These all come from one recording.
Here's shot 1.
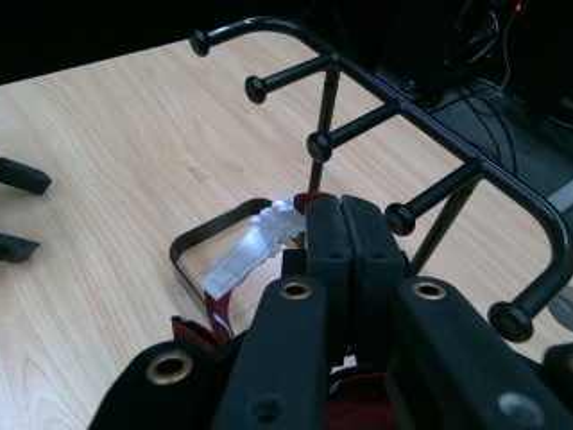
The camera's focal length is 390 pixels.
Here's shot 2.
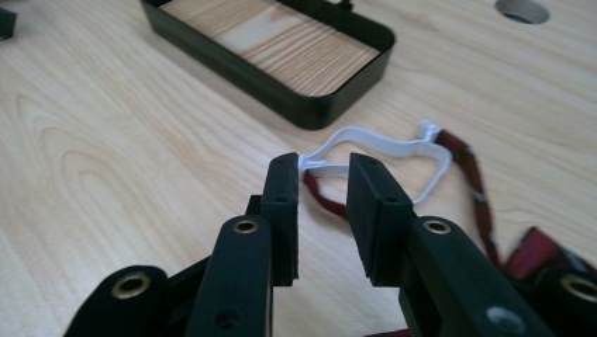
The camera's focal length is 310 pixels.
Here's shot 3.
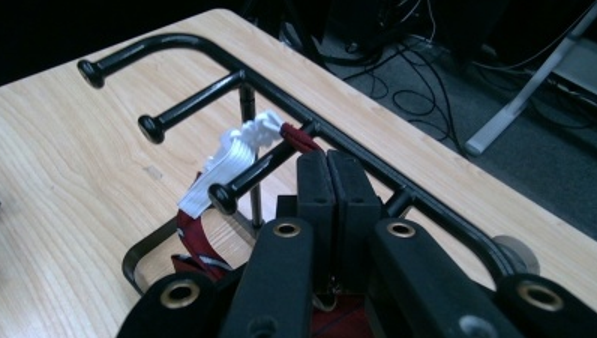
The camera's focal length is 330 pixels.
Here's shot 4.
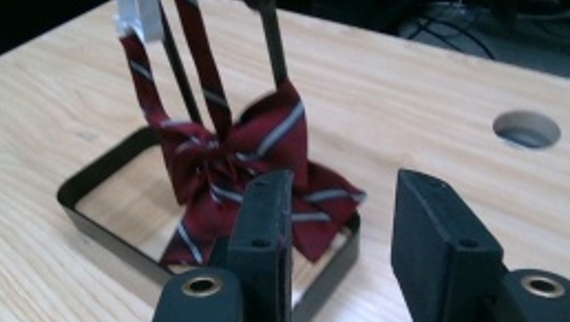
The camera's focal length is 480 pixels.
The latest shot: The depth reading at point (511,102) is 39.7 centimetres.
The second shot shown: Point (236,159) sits 19.0 centimetres from the camera.
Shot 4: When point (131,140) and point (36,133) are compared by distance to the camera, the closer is point (131,140).
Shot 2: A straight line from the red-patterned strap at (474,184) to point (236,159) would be 14.4 centimetres long.
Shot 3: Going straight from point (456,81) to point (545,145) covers 47.4 centimetres.
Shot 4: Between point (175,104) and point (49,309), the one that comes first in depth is point (49,309).
